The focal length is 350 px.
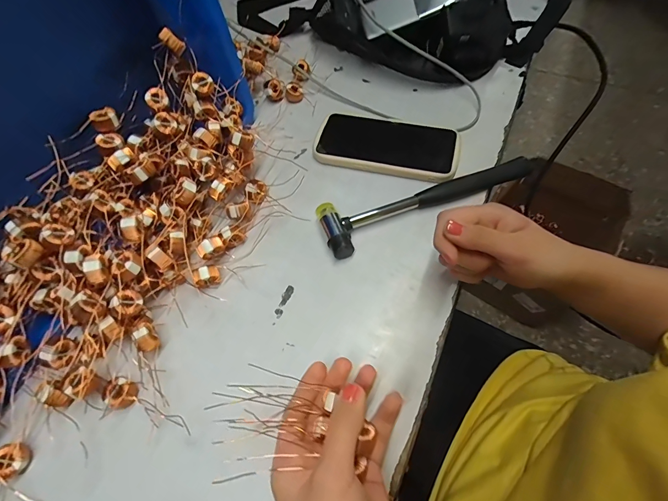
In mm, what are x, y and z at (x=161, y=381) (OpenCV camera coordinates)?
(-152, 115, 302)

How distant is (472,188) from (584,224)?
2.723 feet

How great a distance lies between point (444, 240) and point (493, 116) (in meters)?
0.255

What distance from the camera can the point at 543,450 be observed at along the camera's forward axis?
0.977 feet

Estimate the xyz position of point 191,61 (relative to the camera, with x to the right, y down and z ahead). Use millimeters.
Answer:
(-154, -204, 374)

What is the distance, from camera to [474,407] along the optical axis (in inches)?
16.31

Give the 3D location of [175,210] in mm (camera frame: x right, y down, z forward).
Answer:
(-157, -40, 341)

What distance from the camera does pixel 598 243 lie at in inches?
39.52

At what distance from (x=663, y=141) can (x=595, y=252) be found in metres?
1.456

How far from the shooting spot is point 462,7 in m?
0.406

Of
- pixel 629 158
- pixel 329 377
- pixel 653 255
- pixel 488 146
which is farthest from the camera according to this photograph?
pixel 629 158

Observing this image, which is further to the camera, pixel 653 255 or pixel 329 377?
pixel 653 255

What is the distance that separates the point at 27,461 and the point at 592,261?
19.19 inches

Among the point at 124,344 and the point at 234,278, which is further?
the point at 234,278

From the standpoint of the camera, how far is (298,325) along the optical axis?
324 mm

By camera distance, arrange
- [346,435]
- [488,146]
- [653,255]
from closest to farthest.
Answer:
[346,435] → [488,146] → [653,255]

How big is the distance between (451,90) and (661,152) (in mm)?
1307

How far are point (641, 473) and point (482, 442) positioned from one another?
165 millimetres

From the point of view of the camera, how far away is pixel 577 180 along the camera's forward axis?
885mm

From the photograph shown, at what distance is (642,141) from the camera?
4.217 ft

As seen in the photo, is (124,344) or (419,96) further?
(419,96)

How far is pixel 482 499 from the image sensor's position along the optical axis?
1.007ft

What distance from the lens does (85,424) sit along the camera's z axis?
28.6 cm
